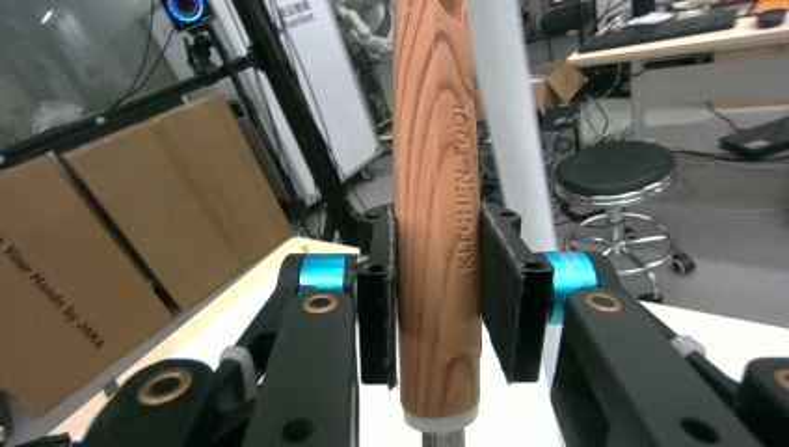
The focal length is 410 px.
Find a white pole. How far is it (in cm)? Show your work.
Position in the image: (510, 112)
Edges: (487, 129), (537, 121)
Span in the image = √((537 - 487)² + (129 - 121)²) = 51 px
Physical span ≈ 2.0 cm
Depth = focal length · physical span / span in the image = 410 · 2.0 / 51 = 16.1 cm
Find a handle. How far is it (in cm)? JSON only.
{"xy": [434, 203], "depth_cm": 9.6}
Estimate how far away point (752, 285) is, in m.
1.150
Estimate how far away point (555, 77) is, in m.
2.395
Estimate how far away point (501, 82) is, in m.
0.151
